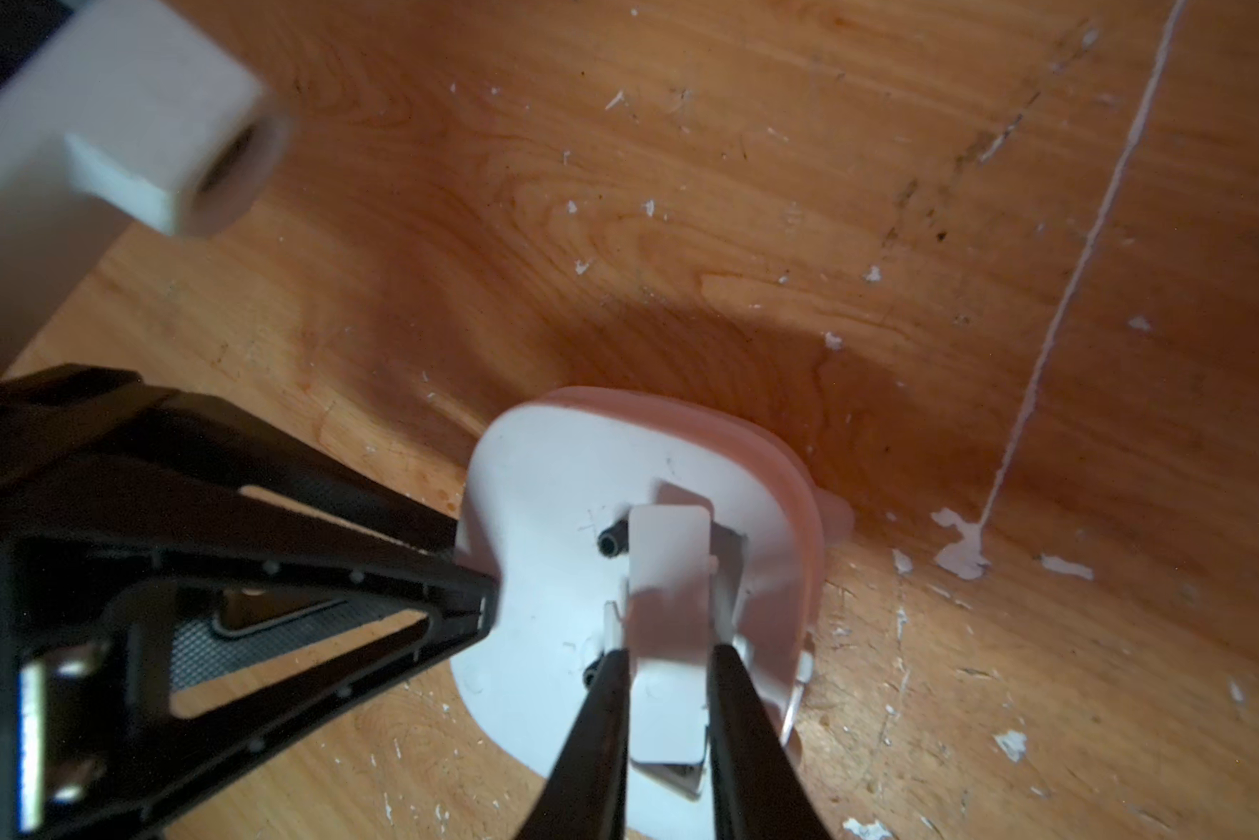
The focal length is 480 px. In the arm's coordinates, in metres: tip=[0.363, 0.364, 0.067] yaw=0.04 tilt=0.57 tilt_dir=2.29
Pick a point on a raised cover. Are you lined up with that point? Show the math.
Raised cover: pixel (666, 561)
Spot straight below the gripper: (674, 675)
Error right in the image ≈ -0.002 m
Error up in the image ≈ 0.020 m
Image right, in the arm's axes = (cos(yaw), sin(yaw)) = (cos(0.04), sin(0.04)) = (0.999, 0.040)
Image up, in the arm's axes = (-sin(yaw), cos(yaw)) = (-0.040, 0.999)
Move = error right × image right + error up × image up = -0.002 × (0.999, 0.040) + 0.020 × (-0.040, 0.999) = (-0.003, 0.020) m
New position = tip + move = (0.363, 0.364) + (-0.003, 0.020) = (0.360, 0.384) m
Length of the move = √((-0.003)² + 0.020²) = 0.02022 m
Lined up (within 0.02 m)? 0.02022 ≥ 0.02, so no
